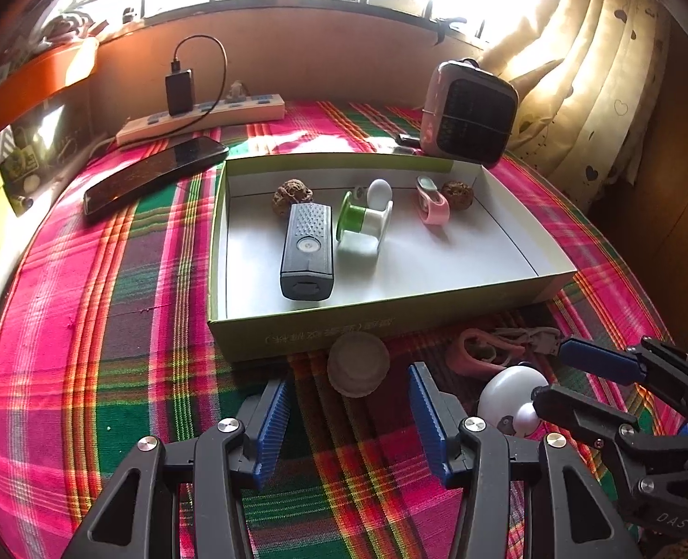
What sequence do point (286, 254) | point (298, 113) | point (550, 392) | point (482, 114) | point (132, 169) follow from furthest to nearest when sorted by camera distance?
1. point (298, 113)
2. point (482, 114)
3. point (132, 169)
4. point (286, 254)
5. point (550, 392)

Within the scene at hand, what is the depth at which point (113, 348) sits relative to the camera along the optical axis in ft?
0.39

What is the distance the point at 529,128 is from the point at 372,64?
0.39 meters

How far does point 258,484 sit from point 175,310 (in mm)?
117

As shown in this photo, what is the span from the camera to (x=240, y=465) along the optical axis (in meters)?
0.06

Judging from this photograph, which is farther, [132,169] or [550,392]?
[132,169]

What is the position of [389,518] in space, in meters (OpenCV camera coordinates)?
(0.019, 0.101, 0.089)

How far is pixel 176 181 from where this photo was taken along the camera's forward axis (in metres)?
0.23

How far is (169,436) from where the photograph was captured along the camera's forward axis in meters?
0.10

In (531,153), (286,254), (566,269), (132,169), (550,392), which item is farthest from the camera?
(531,153)

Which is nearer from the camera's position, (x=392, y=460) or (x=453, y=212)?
(x=392, y=460)

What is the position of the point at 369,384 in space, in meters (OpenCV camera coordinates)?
(0.011, 0.045, 0.117)

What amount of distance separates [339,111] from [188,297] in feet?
1.34

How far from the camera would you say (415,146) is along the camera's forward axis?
0.35 m

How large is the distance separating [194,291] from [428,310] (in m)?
0.13

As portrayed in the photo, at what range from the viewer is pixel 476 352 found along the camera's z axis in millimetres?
135

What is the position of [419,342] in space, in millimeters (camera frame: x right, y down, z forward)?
(41, 35, 151)

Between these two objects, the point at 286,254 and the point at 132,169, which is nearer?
the point at 286,254

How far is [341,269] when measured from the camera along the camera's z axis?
0.577 feet

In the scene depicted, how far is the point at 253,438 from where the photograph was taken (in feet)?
0.23

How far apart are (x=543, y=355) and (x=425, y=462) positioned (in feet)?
0.37

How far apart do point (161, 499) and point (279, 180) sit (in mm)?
218

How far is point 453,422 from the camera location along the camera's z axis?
0.07 metres
